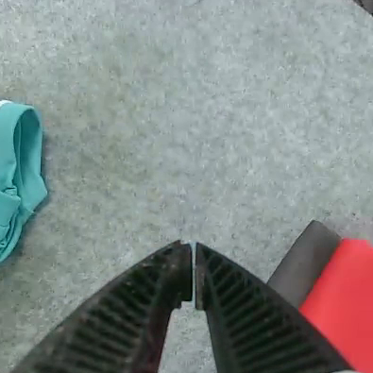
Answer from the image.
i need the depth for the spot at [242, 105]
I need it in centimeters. It's roughly 33.0 cm from the lens.
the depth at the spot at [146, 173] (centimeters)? That's 31.1 cm.
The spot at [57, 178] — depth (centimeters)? The depth is 30.0 cm.
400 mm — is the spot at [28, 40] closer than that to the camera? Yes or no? yes
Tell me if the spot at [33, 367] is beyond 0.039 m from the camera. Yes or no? yes
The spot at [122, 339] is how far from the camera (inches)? Close to 3.6 in.
